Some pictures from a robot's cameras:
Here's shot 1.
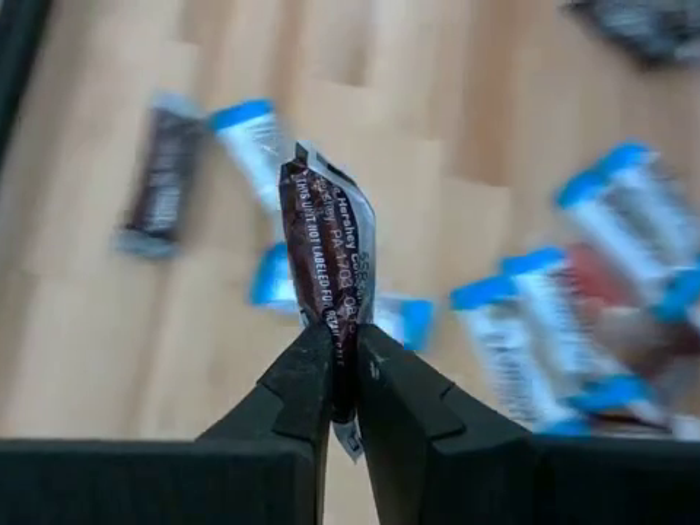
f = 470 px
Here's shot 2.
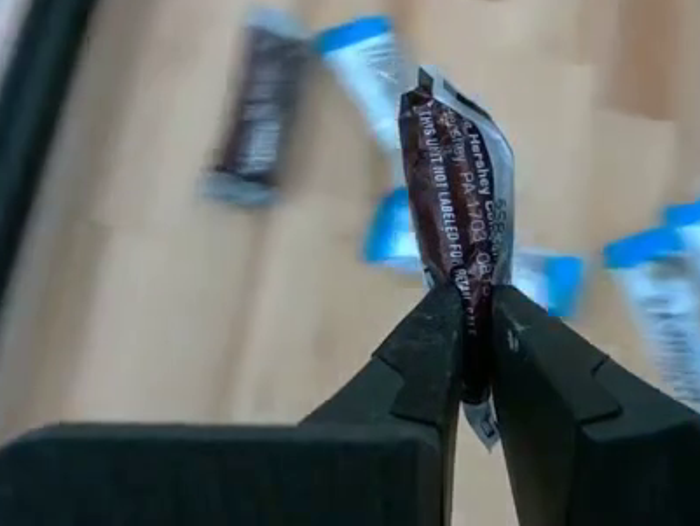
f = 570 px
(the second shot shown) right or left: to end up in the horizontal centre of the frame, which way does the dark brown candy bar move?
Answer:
Right.
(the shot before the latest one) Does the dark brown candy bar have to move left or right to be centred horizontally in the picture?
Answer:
Right.
